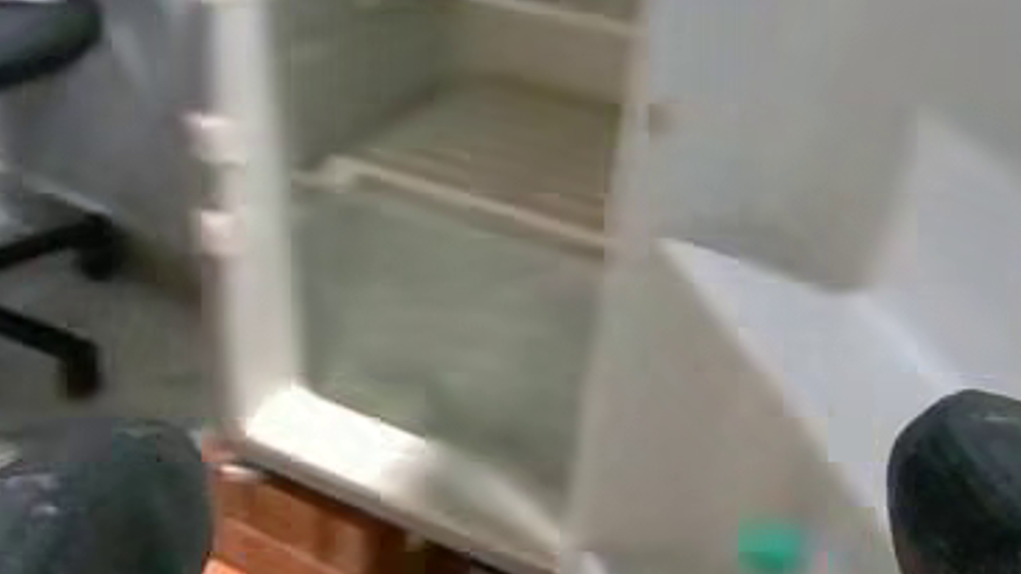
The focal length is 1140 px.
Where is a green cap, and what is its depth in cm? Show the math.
Location: (770, 544)
Edge pixels: (737, 550), (807, 550)
Apparent span = 807 − 737 = 70 px
Real span ≈ 3.5 cm
Depth = focal length × real span ÷ apparent span = 1140 × 3.5 ÷ 70 = 57.0 cm
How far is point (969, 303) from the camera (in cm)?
43.5
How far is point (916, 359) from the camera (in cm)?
46.2
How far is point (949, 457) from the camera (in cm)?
8.9
